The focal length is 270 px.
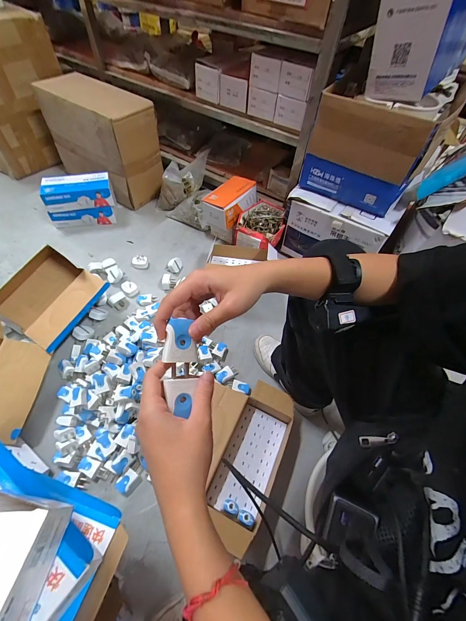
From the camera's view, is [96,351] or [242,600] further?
[96,351]

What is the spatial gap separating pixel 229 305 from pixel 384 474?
268 millimetres

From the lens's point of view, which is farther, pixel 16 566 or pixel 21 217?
pixel 21 217

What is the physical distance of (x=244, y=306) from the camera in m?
0.256

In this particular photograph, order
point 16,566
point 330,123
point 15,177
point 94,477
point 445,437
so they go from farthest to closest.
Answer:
point 15,177
point 330,123
point 94,477
point 445,437
point 16,566

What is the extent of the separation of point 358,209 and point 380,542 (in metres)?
0.736

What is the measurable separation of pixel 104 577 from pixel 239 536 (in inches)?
9.06

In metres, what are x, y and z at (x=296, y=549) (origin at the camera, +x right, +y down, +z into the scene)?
(0.120, 0.452, 0.512)

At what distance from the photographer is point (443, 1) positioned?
1.435ft

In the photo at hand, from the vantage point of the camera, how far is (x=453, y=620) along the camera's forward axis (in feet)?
0.705

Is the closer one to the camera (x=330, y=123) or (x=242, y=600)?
(x=242, y=600)

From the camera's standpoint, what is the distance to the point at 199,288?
25.8 cm

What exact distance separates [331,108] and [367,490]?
727 mm

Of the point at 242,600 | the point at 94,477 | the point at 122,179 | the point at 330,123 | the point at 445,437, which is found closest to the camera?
the point at 242,600

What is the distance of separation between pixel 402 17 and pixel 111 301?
0.890 m

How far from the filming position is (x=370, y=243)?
728 millimetres

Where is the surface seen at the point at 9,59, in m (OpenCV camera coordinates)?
(-0.722, -0.812, 0.854)

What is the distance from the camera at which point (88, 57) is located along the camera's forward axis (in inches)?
38.65

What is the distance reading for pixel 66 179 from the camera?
921mm

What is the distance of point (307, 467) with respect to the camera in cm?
59.2

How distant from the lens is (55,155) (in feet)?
3.722

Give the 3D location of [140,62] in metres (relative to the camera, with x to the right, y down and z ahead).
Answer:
(-0.311, -0.835, 0.892)

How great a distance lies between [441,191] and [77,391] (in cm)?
100.9
